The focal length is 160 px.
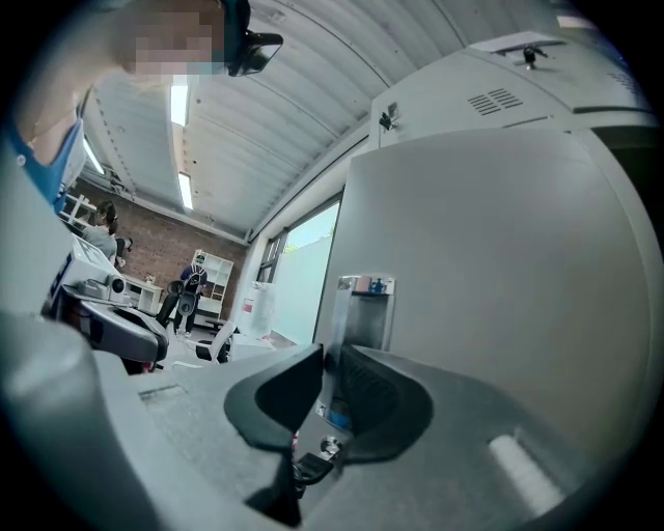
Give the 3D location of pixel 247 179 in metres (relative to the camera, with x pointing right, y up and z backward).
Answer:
(-1.427, 1.418, -2.226)

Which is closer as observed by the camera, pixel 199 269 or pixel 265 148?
pixel 265 148

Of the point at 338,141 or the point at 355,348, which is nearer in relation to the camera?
the point at 355,348

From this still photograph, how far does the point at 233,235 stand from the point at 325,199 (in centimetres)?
315.7

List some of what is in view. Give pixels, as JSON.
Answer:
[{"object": "grey locker door", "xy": [498, 271]}]

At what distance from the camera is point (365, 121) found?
44.08 inches

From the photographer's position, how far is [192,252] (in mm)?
3298

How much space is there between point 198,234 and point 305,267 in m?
3.647

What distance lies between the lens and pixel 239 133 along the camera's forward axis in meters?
1.408

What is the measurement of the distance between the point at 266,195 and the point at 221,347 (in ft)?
8.236

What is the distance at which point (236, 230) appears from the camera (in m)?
3.929

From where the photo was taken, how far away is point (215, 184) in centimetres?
231.0

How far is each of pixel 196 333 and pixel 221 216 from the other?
9.326 ft

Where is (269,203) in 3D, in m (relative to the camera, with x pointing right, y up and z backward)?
(-1.264, 1.211, -2.846)

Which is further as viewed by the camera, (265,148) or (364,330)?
(265,148)

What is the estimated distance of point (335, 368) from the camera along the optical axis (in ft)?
0.331

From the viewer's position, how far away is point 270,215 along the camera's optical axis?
9.595ft

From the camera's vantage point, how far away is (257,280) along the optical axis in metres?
3.526
